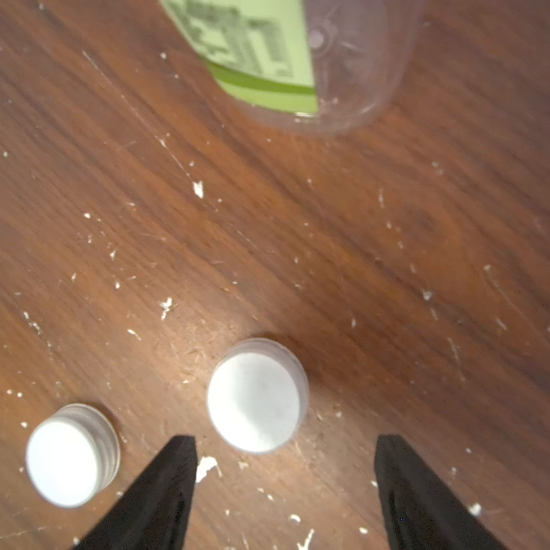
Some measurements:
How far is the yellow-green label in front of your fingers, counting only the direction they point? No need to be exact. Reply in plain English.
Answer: Around 2 cm to go.
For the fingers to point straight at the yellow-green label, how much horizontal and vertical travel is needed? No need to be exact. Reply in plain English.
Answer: 1 cm left and 10 cm up should do it.
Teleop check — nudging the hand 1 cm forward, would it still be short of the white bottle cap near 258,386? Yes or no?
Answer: yes
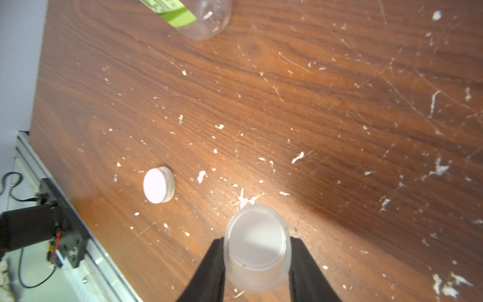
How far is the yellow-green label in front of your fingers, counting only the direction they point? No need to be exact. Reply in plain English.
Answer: Around 12 cm to go.
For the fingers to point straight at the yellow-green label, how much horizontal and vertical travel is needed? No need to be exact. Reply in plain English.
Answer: 7 cm left and 12 cm up should do it.
